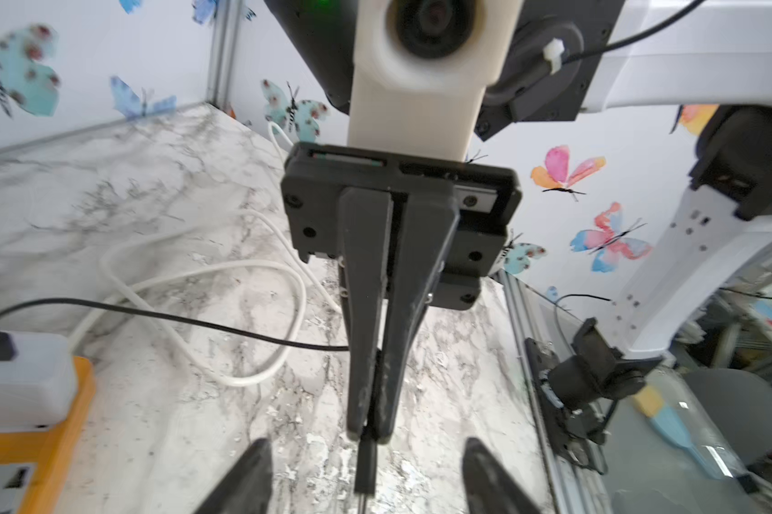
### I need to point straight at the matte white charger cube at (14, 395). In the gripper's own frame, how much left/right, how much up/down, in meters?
left by 0.180 m / down by 0.034 m

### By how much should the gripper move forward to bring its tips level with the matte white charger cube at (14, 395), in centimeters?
around 5.3 cm

